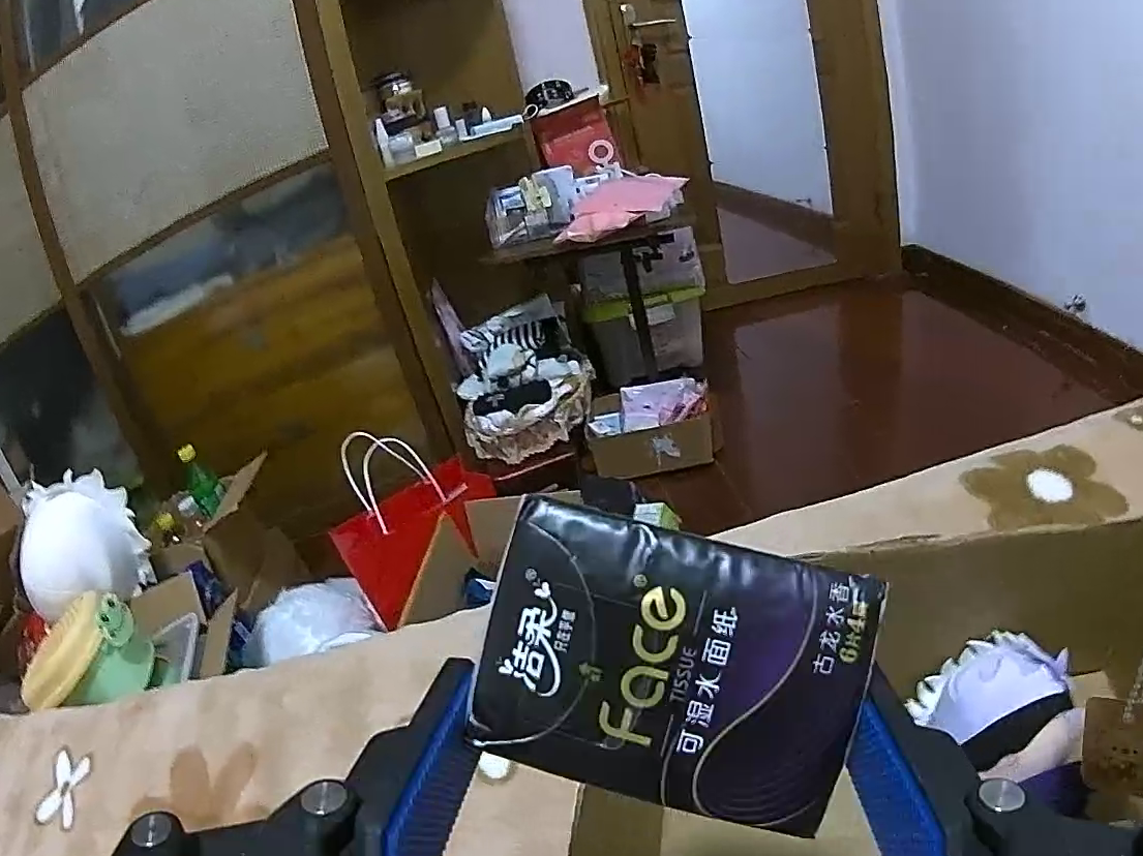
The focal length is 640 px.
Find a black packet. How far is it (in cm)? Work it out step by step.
Location: (667, 667)
Endpoints: (489, 623), (858, 713)
Span in pixels = √((858 − 489)² + (713 − 623)²) = 380 px
Physical span ≈ 6.1 cm
Distance from the camera = focal length × physical span / span in pixels = 640 × 6.1 / 380 = 10.3 cm
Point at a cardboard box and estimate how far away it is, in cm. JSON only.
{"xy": [1063, 587], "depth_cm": 23.7}
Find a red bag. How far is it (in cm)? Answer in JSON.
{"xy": [386, 545], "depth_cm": 77.3}
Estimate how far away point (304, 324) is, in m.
1.128
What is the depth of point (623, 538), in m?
0.101
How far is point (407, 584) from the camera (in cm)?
80.3
